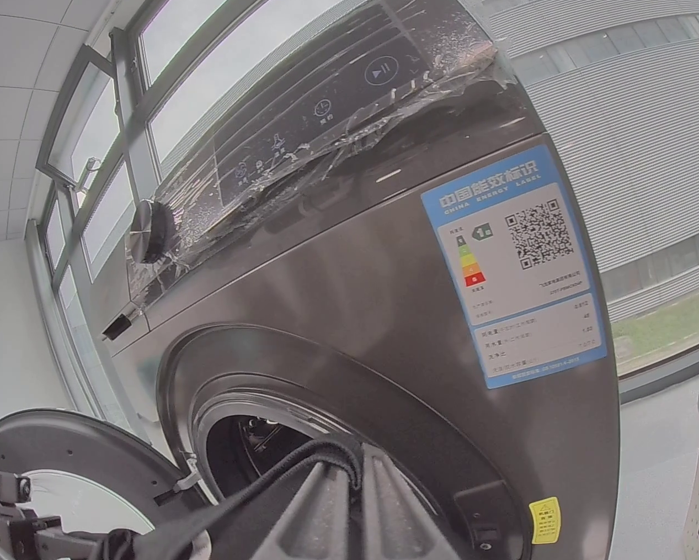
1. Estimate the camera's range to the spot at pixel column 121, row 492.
26.2 centimeters
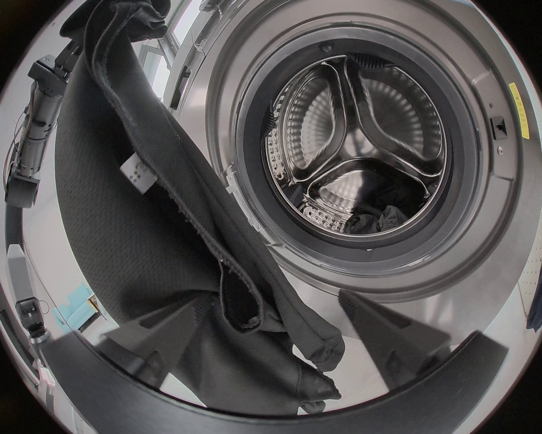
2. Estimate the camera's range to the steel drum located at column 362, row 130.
30.4 centimeters
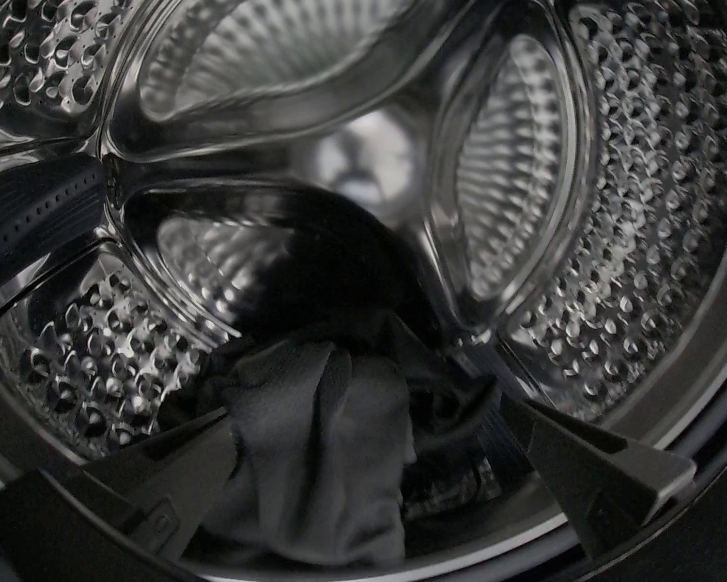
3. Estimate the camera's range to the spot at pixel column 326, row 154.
17.0 centimeters
